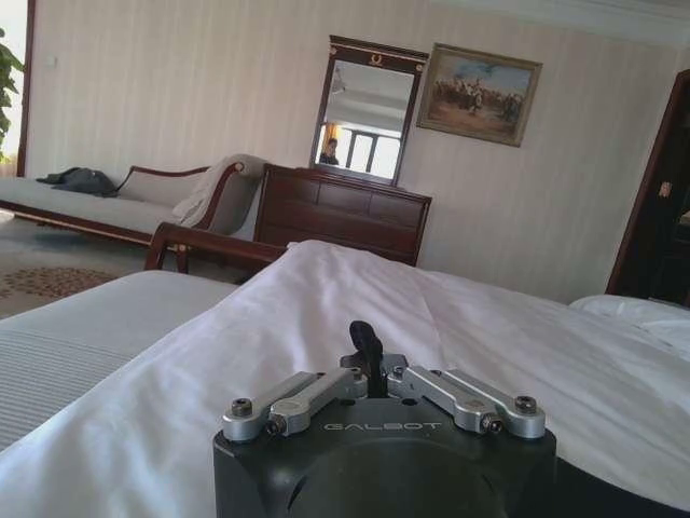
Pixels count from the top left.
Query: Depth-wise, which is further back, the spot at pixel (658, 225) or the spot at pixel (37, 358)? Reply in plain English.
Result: Of the spot at pixel (658, 225) and the spot at pixel (37, 358), the more distant from the viewpoint is the spot at pixel (658, 225).
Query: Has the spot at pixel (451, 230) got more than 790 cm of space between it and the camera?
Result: no
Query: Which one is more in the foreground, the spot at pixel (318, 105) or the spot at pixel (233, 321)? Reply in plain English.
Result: For the spot at pixel (318, 105) versus the spot at pixel (233, 321), closer to the camera is the spot at pixel (233, 321).
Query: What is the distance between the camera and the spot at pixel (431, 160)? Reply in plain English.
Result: The image puts the spot at pixel (431, 160) at a depth of 331 cm.
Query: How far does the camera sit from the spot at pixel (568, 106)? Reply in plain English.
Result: Seen from the camera, the spot at pixel (568, 106) lies at a depth of 317 cm.
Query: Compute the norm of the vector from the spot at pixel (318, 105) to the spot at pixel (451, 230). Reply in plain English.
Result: The 3D distance between the spot at pixel (318, 105) and the spot at pixel (451, 230) comes to 143 cm.
